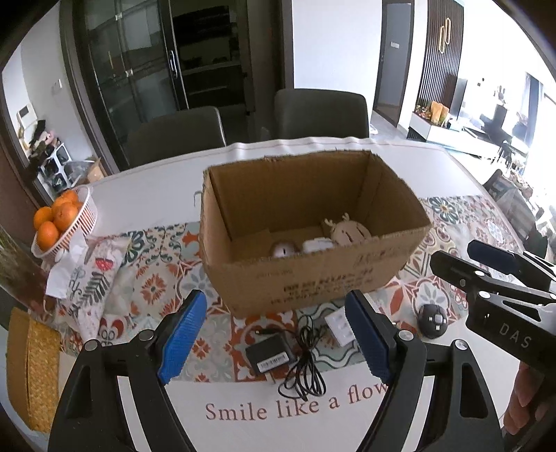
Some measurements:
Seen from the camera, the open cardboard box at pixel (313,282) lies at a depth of 216 millimetres.
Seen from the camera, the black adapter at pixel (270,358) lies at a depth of 224 millimetres.
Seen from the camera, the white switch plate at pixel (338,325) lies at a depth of 257 millimetres.
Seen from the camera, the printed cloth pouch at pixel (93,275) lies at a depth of 271 millimetres.
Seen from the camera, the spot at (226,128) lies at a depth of 2288 millimetres.
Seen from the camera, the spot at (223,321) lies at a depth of 284 millimetres.
